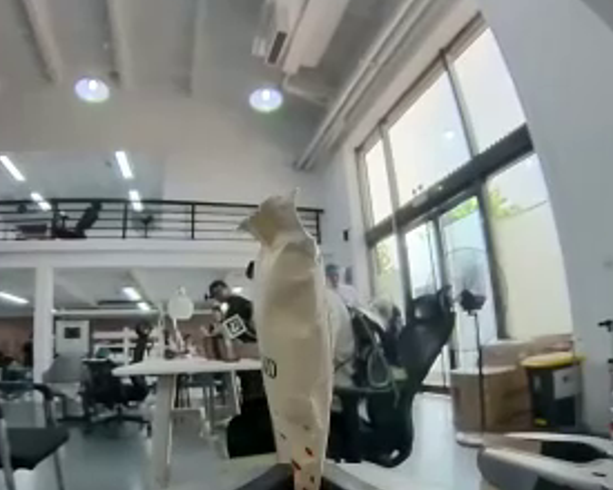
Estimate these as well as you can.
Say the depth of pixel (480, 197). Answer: 342.2 cm
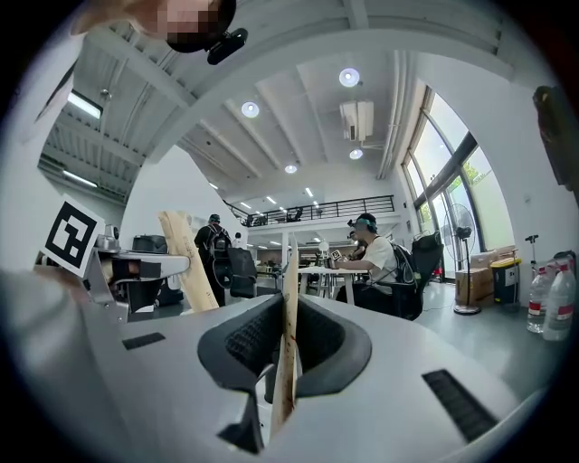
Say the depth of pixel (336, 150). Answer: 514.2 cm
